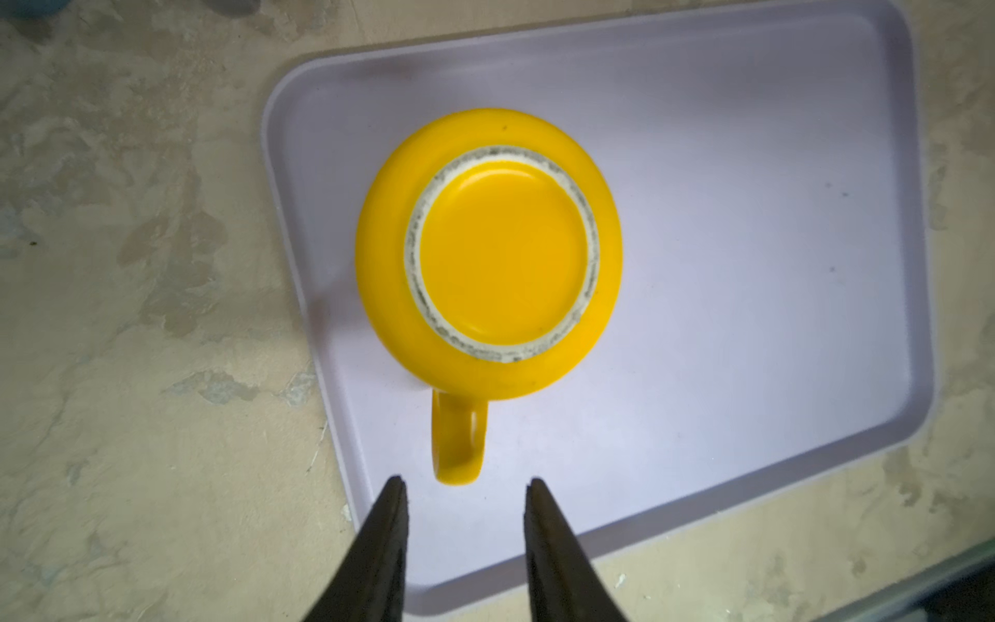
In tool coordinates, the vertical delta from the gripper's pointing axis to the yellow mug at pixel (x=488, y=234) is 6.1 cm up.
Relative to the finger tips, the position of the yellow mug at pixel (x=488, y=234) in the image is higher.
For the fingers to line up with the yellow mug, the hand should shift 0.4 cm to the right.
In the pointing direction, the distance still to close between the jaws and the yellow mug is 2.7 cm.
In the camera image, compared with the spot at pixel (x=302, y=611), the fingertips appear higher.
